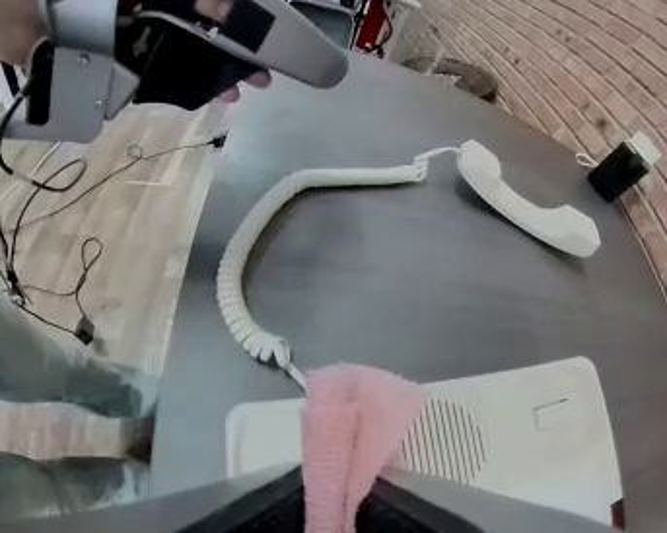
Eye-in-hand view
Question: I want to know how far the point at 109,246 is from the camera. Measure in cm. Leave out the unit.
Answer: 95.2

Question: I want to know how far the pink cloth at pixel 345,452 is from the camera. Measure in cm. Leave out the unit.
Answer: 7.6

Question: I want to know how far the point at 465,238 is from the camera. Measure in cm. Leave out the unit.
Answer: 27.1

